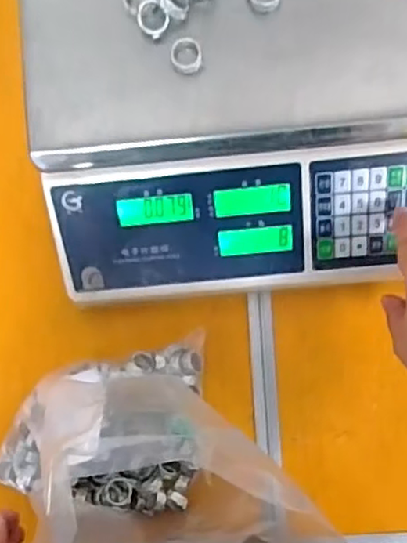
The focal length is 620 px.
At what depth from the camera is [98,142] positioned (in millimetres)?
442

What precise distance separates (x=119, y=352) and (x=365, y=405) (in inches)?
8.41

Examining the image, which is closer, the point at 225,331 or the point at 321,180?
the point at 321,180

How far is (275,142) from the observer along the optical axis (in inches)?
17.31

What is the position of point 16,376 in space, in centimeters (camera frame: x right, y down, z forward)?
(-16.1, 9.1, 52.9)

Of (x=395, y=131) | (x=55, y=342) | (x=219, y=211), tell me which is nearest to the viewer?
(x=395, y=131)

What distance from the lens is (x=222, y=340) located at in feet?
1.69

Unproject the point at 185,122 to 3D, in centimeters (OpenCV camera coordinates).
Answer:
(-1.2, -10.1, 44.5)

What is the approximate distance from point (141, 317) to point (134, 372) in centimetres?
6.0

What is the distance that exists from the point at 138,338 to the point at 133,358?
0.03 meters

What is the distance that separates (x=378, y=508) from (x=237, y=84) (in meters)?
0.35

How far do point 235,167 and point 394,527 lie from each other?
1.034ft

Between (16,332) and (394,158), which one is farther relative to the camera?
(16,332)

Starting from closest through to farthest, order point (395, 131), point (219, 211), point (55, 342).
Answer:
point (395, 131), point (219, 211), point (55, 342)

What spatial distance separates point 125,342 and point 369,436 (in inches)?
8.67

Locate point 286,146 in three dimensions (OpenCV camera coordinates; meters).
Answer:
(0.058, -0.085, 0.437)

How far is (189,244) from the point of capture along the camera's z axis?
19.10 inches

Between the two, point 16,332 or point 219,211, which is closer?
point 219,211

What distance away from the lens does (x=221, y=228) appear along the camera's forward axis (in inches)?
18.79

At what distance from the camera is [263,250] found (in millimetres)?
486

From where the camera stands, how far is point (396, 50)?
1.420ft

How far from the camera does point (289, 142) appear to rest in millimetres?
437

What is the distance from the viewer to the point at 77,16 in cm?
45.2
